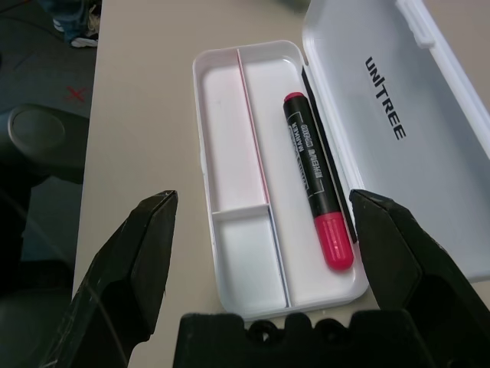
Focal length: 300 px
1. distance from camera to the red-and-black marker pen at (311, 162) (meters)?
I'd estimate 0.195 m.
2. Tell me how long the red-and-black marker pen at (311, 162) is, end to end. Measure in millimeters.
I'd guess 124 mm.
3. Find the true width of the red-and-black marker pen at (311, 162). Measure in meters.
0.017 m or so.
